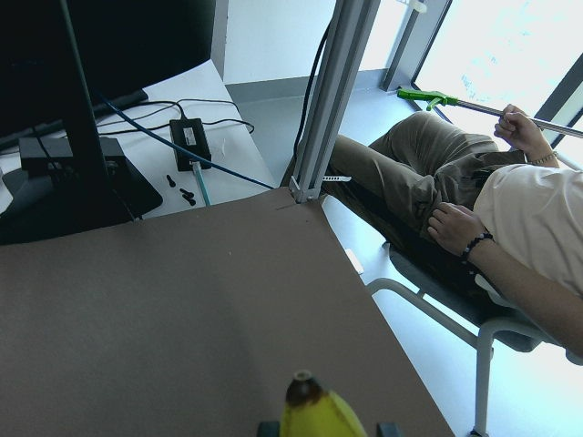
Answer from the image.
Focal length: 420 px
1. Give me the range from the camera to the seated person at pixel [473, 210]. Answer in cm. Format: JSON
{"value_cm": 95.1}
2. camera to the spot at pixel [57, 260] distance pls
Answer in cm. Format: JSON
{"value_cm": 46.1}
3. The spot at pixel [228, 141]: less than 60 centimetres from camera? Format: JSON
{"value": false}
